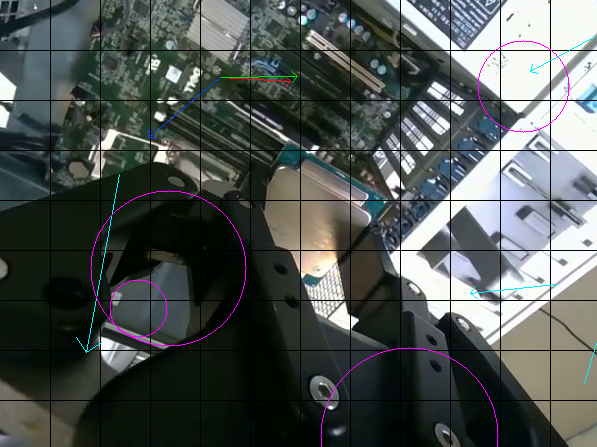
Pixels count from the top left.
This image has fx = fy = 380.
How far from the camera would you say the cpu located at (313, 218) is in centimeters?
About 14.1 centimeters.
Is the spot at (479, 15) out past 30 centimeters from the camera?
no
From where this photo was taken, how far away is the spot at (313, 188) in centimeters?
The camera is 13.6 centimeters from the spot at (313, 188).
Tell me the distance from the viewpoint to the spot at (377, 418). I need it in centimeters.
The depth is 7.0 centimeters.
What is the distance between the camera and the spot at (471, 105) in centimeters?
Looks like 28.7 centimeters.
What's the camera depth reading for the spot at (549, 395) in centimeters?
Close to 219.5 centimeters.
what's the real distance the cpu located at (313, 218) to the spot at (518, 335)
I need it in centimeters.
Looks like 210.8 centimeters.
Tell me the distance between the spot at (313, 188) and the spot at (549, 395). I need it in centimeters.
I'd say 273.4 centimeters.
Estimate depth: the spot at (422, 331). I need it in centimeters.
Looks like 9.3 centimeters.
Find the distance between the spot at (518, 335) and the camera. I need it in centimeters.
185.6 centimeters, roughly.
